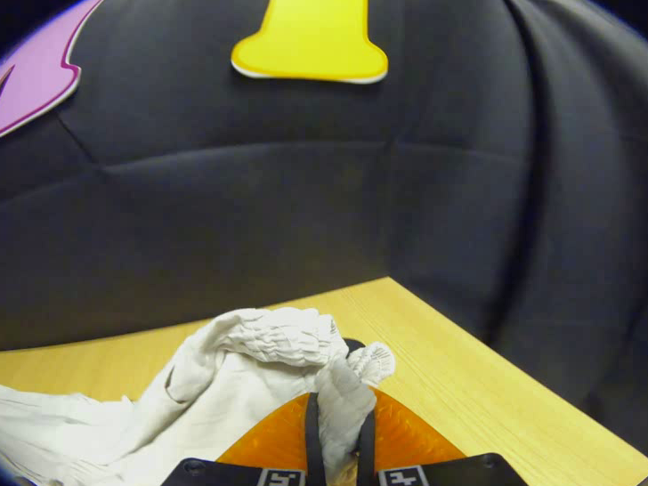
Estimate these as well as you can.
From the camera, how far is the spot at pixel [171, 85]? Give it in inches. 8.8
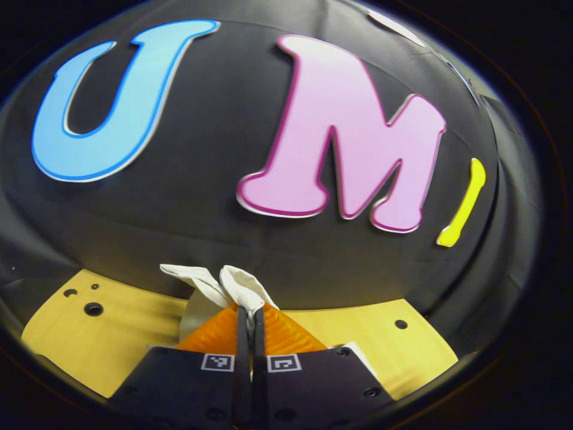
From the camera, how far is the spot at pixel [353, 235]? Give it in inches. 13.5
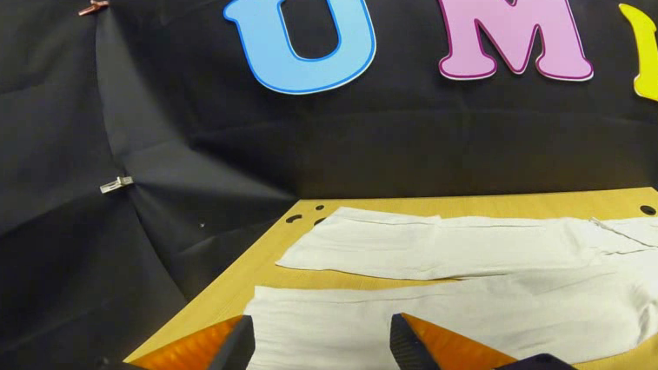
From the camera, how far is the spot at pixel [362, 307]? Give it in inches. 14.1
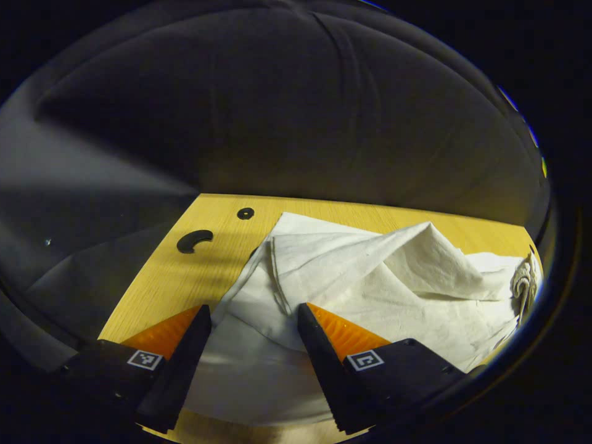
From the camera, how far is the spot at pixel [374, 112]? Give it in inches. 6.3
